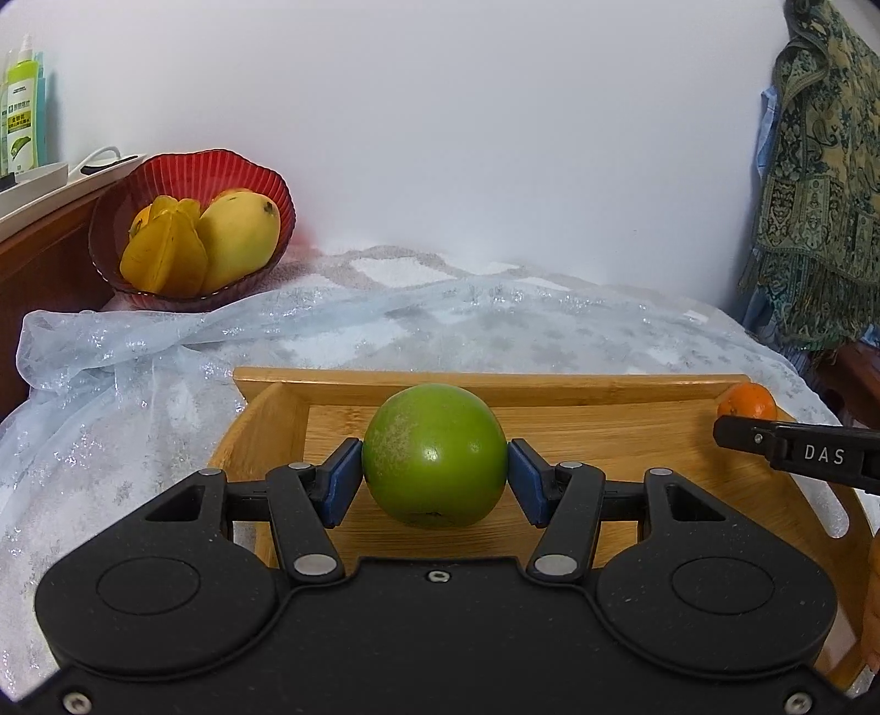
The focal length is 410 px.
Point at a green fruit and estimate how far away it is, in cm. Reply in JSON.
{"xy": [435, 454], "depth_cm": 12.4}
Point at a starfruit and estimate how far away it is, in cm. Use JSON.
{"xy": [165, 253], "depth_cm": 26.4}
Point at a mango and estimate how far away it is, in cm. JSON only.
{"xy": [238, 237], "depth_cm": 30.5}
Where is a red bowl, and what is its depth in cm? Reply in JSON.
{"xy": [219, 164], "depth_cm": 38.4}
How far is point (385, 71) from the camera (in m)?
0.402
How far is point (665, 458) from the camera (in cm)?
21.5
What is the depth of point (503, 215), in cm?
52.0
